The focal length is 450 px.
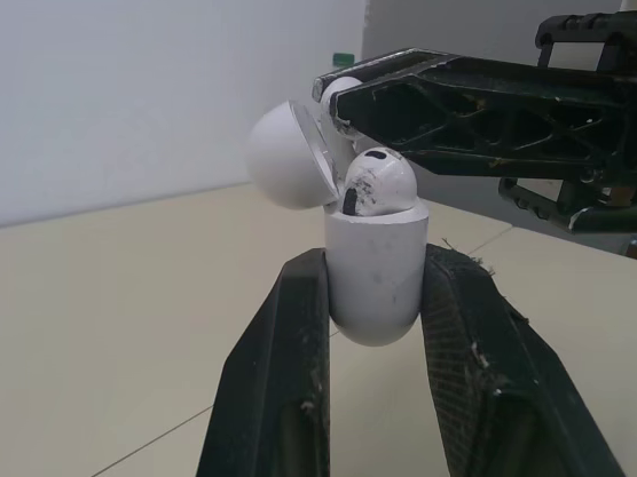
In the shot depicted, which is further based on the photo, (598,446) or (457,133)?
(457,133)

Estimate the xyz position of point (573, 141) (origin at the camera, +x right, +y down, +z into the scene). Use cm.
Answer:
(6.5, -2.5, 11.1)

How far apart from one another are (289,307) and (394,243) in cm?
2.2

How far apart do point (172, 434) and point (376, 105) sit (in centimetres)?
24.7

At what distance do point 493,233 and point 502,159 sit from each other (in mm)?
602

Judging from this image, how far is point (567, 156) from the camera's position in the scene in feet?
0.373

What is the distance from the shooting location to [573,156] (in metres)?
0.114

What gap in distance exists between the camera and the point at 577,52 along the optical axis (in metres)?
0.119

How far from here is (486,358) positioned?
62mm

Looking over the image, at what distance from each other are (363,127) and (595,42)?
0.071 meters

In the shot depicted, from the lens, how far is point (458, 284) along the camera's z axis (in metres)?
0.074

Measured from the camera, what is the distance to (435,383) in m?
0.078

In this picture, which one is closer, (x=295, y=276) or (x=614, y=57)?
(x=295, y=276)

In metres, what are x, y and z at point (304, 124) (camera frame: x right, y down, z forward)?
(-0.003, -0.021, 0.084)

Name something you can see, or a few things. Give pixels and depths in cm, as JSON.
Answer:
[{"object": "open earbud case", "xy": [375, 265], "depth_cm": 8.2}]

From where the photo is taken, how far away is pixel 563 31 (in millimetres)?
123

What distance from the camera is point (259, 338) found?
69 mm

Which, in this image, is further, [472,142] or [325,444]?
[472,142]
